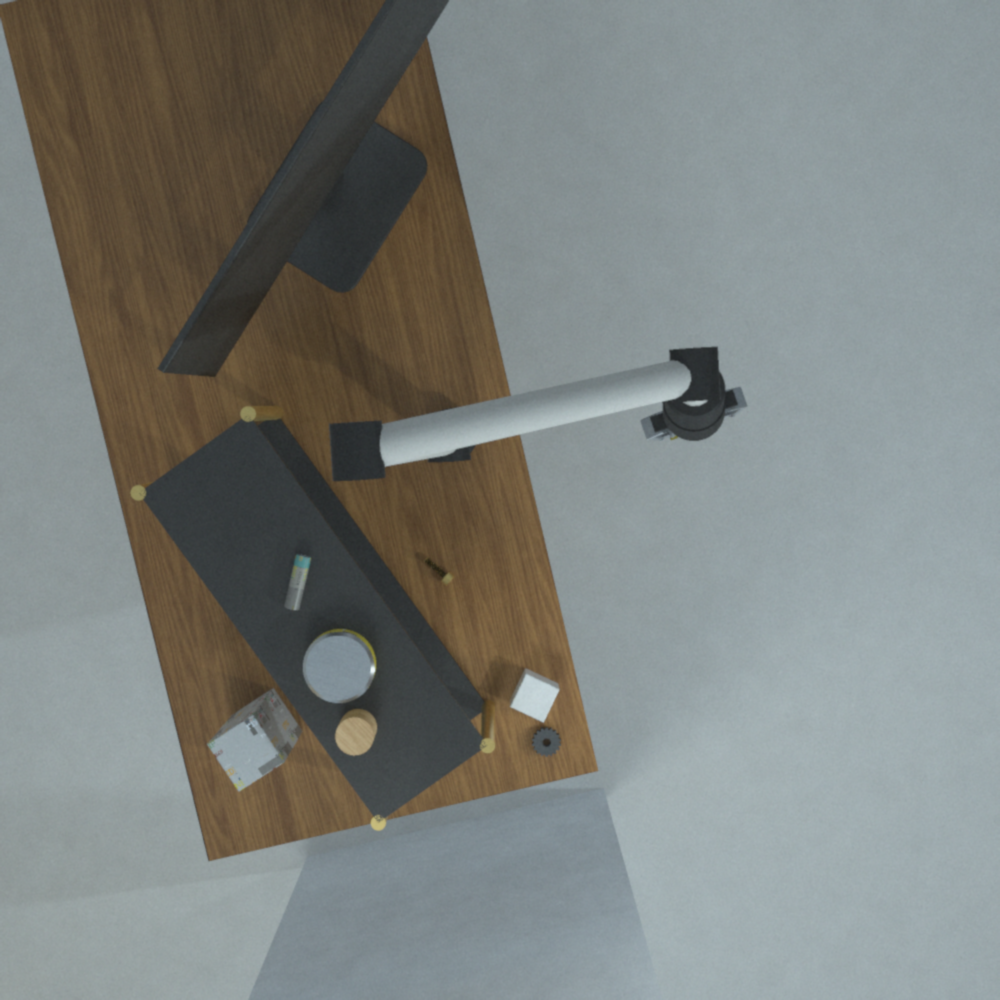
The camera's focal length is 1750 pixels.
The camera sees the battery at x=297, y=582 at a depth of 2.08 metres.
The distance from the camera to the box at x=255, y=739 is 2.18 metres.
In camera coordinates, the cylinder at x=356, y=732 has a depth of 2.05 metres.
